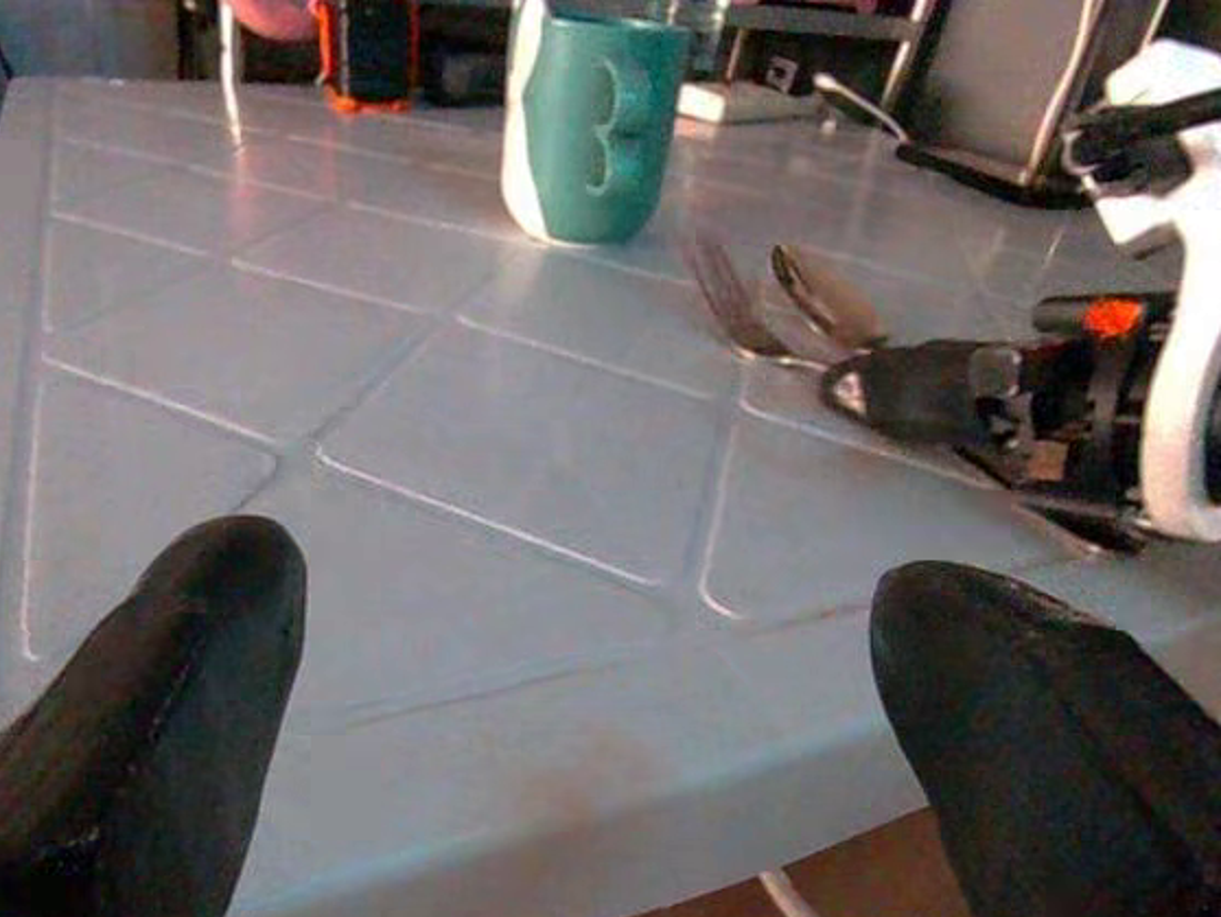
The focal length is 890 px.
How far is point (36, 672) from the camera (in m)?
0.16
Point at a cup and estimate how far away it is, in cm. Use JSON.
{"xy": [591, 82], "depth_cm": 36.4}
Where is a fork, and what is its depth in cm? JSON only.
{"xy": [707, 261], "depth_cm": 41.0}
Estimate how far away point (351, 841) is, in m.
0.14
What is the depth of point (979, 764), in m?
0.08
